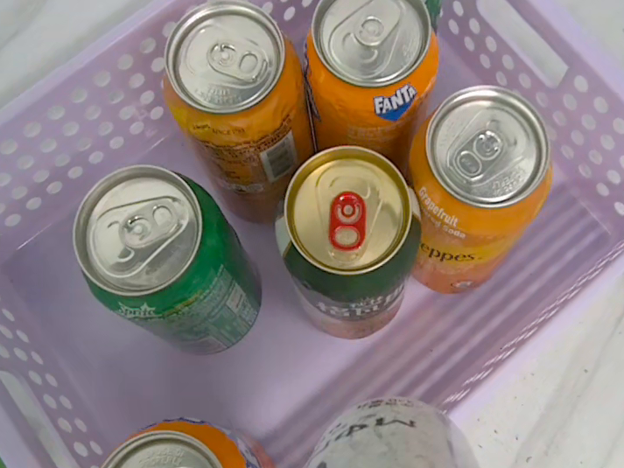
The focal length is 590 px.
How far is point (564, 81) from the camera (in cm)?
31.5
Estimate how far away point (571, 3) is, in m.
0.39
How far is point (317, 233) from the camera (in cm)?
24.7
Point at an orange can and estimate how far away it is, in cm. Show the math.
Position in the image: (481, 176)
Endpoints: (414, 192), (549, 187)
Span in the image = √((549 - 414)² + (192 - 187)²) = 135 px
True span ≈ 5.6 cm
Depth = focal length × true span / span in the image = 590 × 5.6 / 135 = 24.5 cm
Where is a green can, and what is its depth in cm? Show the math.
Position in the image: (160, 256)
Endpoints: (135, 323), (206, 192)
Span in the image = √((206 - 135)² + (323 - 192)²) = 149 px
True span ≈ 6.0 cm
Depth = focal length × true span / span in the image = 590 × 6.0 / 149 = 23.8 cm
